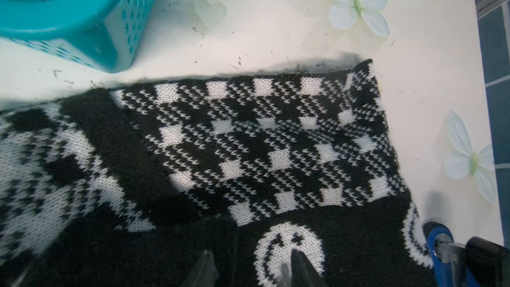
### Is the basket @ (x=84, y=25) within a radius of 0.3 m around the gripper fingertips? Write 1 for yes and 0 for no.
1

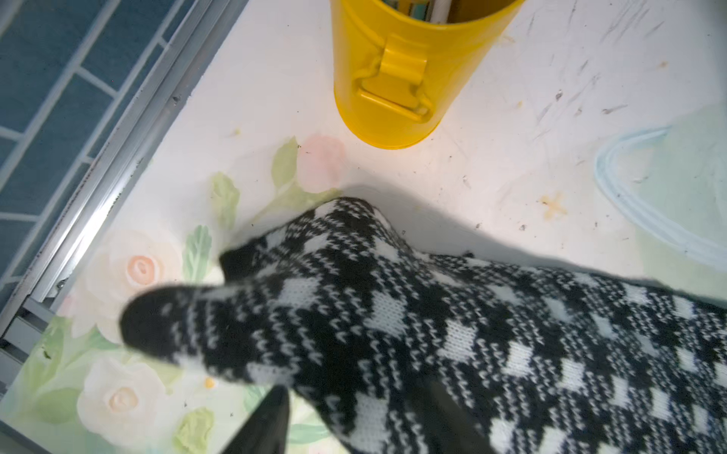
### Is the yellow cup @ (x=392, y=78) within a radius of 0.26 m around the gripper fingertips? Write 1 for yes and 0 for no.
1

